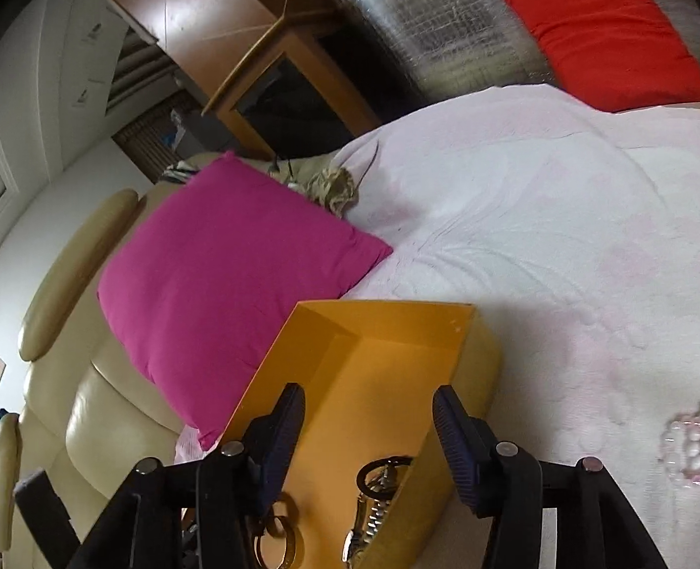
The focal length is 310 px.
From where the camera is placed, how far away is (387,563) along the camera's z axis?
111 millimetres

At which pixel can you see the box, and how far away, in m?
(386, 322), 0.244 m

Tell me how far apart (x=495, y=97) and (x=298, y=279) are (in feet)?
1.397

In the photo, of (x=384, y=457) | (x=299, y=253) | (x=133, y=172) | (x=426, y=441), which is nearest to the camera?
(x=426, y=441)

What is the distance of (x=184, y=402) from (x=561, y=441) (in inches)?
16.12

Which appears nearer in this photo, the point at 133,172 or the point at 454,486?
the point at 454,486

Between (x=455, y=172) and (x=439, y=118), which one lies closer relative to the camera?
(x=455, y=172)

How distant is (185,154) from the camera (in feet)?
12.264

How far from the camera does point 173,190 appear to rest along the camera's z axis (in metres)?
0.708

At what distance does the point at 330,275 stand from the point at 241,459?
321 millimetres

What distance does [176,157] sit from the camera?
3.752 m

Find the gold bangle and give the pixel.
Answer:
(278, 545)

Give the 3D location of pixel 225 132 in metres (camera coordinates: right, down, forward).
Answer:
(-1.804, -2.217, 3.736)

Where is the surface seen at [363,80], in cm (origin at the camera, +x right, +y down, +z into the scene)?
(3.0, -56.0, 69.8)

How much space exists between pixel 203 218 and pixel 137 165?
4356mm

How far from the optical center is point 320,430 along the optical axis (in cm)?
25.5

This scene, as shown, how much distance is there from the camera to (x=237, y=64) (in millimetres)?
645

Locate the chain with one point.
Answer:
[368,520]

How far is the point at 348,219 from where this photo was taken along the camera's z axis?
20.74 inches

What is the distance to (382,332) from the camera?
266mm
